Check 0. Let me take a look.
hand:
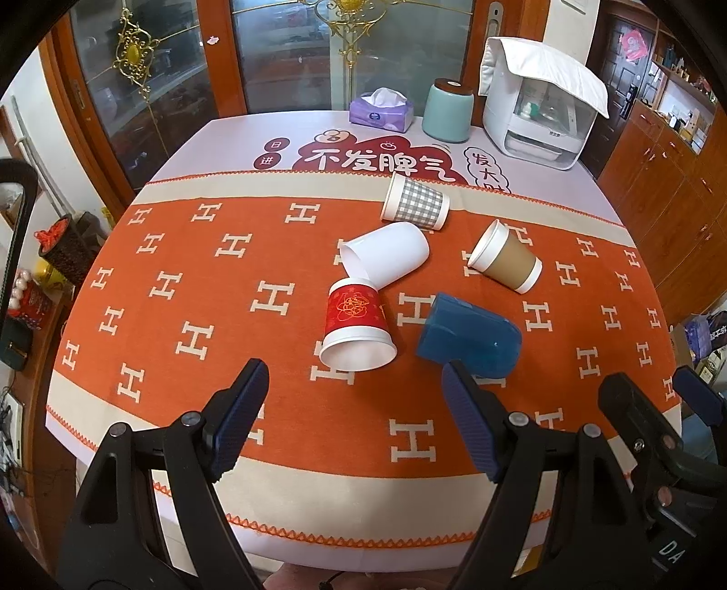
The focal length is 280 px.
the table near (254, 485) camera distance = 222 mm
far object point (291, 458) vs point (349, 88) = point (349, 88)
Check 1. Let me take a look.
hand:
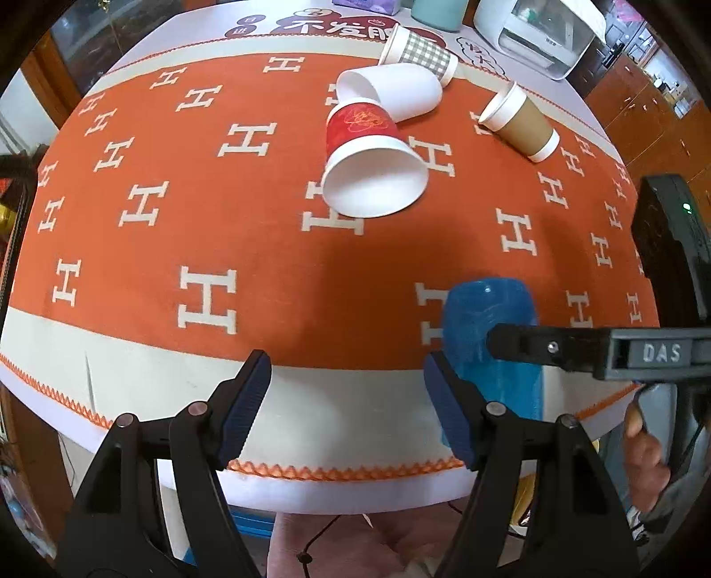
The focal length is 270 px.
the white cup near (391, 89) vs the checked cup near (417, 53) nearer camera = the white cup
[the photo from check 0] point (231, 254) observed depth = 381 mm
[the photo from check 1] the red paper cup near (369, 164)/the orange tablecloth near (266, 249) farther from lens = the orange tablecloth
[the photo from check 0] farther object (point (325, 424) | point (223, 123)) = point (223, 123)
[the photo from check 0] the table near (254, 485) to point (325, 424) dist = 106 mm
